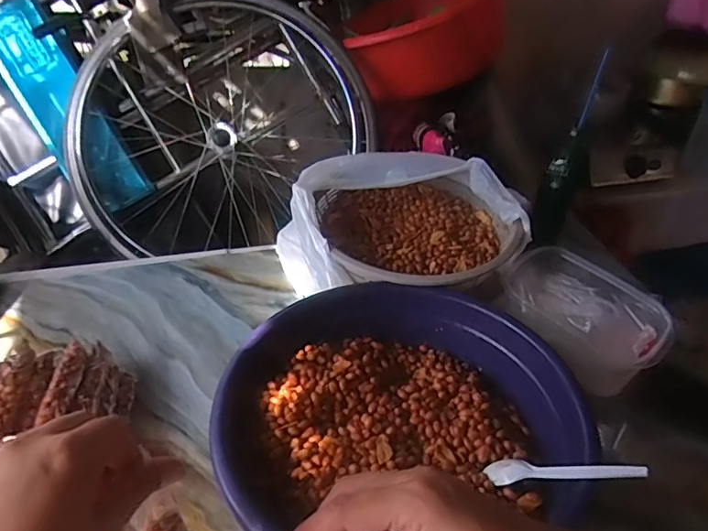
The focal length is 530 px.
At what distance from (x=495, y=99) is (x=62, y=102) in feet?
2.609

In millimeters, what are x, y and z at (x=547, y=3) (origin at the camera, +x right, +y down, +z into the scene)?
(578, -782, 1568)

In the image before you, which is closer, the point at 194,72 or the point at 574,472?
the point at 574,472

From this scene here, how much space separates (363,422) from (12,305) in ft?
1.629

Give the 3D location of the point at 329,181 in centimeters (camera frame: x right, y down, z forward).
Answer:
(-3.4, -11.9, 75.3)

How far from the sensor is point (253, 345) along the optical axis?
0.540 metres

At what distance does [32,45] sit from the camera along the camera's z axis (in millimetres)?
951

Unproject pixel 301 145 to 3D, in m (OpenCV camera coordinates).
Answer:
(-0.123, -0.288, 1.273)

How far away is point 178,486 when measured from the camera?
20.77 inches

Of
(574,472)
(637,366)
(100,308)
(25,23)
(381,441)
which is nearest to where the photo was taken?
(574,472)

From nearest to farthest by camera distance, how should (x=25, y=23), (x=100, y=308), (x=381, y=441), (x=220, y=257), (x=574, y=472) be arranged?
(x=574, y=472) < (x=381, y=441) < (x=100, y=308) < (x=220, y=257) < (x=25, y=23)

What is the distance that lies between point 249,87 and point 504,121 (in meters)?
0.558

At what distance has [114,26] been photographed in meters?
0.966

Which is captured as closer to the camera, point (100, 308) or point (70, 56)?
point (100, 308)

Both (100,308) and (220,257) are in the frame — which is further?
(220,257)

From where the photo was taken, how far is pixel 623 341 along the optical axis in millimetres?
636

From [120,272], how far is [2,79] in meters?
0.521

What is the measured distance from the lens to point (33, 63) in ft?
3.130

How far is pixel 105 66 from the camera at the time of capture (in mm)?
988

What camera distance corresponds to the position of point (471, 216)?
786mm

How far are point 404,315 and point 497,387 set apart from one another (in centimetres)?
13.6

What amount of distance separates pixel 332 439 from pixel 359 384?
0.074 meters

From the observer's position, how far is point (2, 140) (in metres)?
0.997
